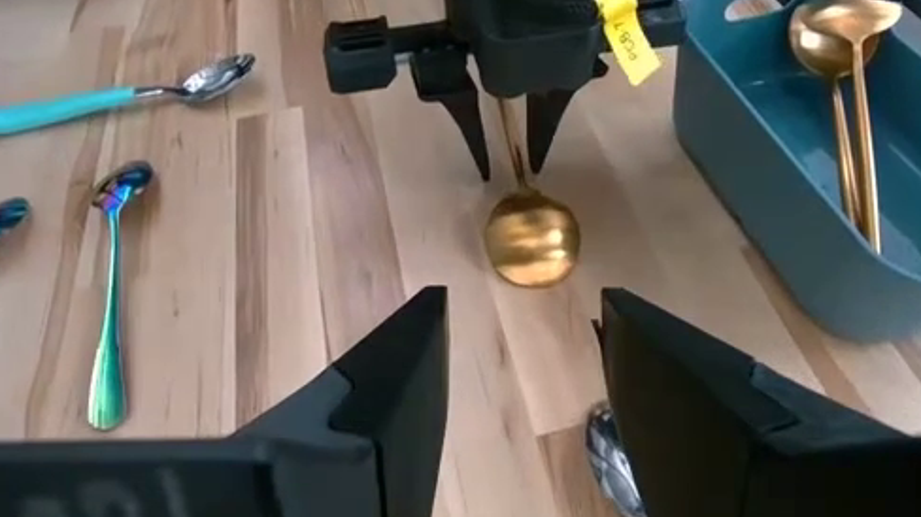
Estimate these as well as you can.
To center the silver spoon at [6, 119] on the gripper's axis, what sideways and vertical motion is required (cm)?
left by 32, down by 3
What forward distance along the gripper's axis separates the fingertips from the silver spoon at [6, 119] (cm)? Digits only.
30
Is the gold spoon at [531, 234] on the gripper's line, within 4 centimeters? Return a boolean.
False
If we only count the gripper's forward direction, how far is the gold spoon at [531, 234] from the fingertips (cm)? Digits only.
20
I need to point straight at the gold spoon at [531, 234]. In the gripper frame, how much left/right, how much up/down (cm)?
right by 2, down by 7
